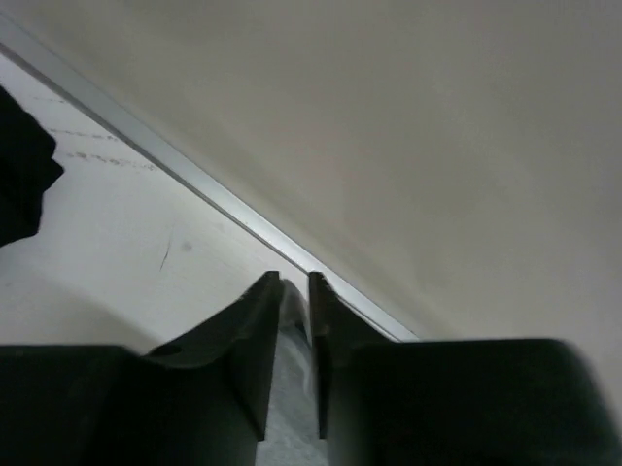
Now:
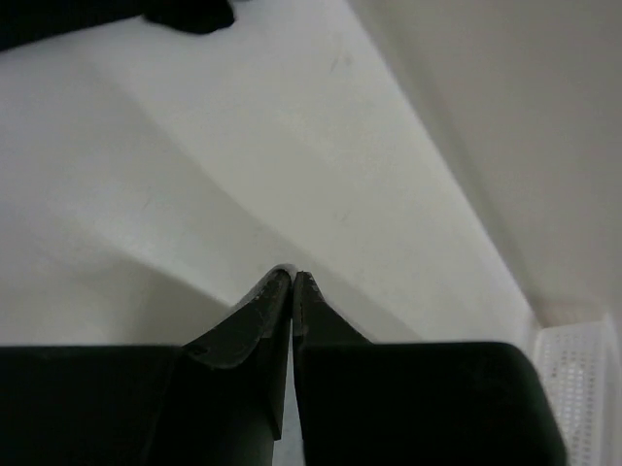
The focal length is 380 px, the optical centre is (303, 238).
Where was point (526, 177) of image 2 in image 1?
[450, 316]
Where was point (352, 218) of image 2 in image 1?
hidden
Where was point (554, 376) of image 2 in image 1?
out of view
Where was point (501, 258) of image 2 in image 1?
hidden
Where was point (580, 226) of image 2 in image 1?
hidden
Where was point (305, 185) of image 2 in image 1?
hidden
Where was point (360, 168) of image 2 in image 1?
hidden
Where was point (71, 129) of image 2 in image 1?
out of view
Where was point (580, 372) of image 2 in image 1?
out of view
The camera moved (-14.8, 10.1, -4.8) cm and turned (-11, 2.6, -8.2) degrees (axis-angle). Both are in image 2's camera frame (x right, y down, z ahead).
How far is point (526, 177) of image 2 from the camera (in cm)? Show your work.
In image 1: (450, 316)
Lens distortion: small
Without the rotation = (450, 316) rotated by (11, -2.6, 8.2) degrees = (420, 260)
Parallax in x = 420 - 526 = -106 px
Pixels from centre = 420 - 303 = 117 px
Depth = (focal length * move right - pixels from centre * move ahead) / parallax = (380 * (-14.8) - 117 * (-4.8)) / (-106) = (-5624 - (-561.6)) / (-106) = -5062.4 / (-106) = 47.8 cm
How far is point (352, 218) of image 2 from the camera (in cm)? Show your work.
In image 1: hidden, so can't triangulate
Depth ~ 33.6 cm
